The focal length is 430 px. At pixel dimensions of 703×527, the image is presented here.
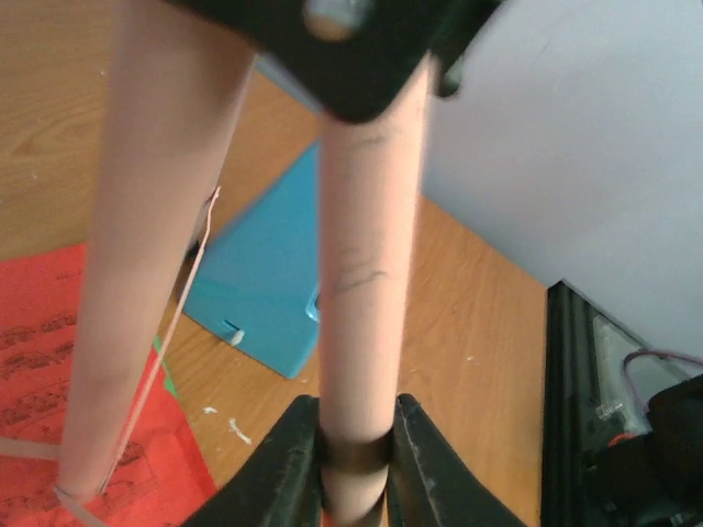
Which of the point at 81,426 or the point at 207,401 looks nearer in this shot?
the point at 81,426

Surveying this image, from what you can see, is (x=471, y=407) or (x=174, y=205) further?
(x=471, y=407)

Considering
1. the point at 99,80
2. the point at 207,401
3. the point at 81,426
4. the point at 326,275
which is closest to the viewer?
the point at 326,275

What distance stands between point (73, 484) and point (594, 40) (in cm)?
60.7

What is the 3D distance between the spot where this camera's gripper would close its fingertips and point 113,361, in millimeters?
71

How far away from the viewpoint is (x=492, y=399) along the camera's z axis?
0.413 metres

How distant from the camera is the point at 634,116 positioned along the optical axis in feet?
1.648

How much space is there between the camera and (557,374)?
0.488m

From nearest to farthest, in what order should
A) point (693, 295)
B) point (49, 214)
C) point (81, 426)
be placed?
point (81, 426) < point (49, 214) < point (693, 295)

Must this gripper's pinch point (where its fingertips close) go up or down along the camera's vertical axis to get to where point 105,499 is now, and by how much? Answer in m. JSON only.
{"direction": "down", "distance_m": 0.088}

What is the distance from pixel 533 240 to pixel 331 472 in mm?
611

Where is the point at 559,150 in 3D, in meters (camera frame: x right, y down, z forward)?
(0.274, -0.147, 0.552)

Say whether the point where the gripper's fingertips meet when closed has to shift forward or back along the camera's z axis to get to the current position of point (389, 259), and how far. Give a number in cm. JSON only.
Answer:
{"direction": "back", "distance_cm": 3.2}

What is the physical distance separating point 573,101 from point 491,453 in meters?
0.420

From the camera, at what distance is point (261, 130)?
0.512m

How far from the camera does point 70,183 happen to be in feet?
1.099

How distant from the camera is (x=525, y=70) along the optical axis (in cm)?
52.3

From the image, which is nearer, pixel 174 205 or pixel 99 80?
pixel 174 205

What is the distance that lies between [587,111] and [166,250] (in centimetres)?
56.8

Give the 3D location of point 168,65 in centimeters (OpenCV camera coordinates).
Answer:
(-2.9, -3.2, 6.9)

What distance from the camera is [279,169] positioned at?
1.573ft

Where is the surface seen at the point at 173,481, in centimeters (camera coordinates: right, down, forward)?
(-9.9, 12.3, 24.1)

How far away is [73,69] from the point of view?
41.9 cm

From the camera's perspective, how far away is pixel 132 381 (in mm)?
130

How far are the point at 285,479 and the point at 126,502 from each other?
22.0cm

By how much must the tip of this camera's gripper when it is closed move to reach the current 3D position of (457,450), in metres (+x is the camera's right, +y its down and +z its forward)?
(0.090, 0.120, 0.260)

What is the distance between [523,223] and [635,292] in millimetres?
186
